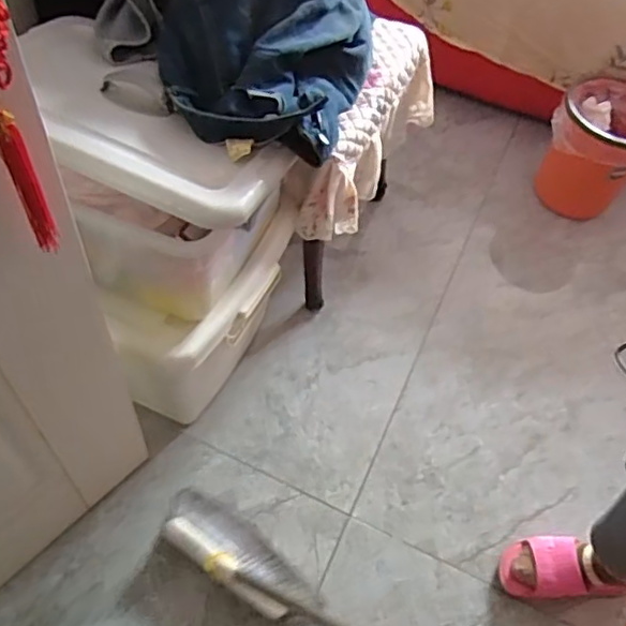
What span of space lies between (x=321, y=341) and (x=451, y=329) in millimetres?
280

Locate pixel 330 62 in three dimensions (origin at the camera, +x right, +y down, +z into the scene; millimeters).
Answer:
(27, -385, 980)

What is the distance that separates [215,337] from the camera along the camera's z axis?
0.930 m

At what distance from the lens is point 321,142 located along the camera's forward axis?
0.812 meters

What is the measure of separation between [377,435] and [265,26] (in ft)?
2.386

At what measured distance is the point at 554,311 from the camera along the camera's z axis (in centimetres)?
139.0

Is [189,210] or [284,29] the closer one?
[189,210]

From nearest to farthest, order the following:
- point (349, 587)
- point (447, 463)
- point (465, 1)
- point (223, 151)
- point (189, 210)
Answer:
point (189, 210) < point (223, 151) < point (349, 587) < point (447, 463) < point (465, 1)

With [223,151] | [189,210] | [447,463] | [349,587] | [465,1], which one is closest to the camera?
[189,210]

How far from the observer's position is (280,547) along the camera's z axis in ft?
3.465

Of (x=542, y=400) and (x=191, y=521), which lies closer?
(x=191, y=521)

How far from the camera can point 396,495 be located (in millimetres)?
1128

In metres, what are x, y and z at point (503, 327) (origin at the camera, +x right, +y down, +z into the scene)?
(0.399, 0.031, 1.345)

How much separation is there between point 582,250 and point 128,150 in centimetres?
112.9

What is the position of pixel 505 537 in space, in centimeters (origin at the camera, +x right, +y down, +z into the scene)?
(32.8, 38.4, 109.5)

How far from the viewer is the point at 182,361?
2.930 ft

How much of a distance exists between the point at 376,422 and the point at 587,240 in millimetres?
723

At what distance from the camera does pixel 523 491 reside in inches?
45.12

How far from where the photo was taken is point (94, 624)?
3.158ft

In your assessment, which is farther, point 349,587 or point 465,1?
point 465,1

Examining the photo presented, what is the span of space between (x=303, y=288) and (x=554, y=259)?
1.941 feet

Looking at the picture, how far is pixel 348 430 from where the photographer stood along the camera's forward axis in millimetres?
1194

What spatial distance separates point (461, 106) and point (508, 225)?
1.419ft
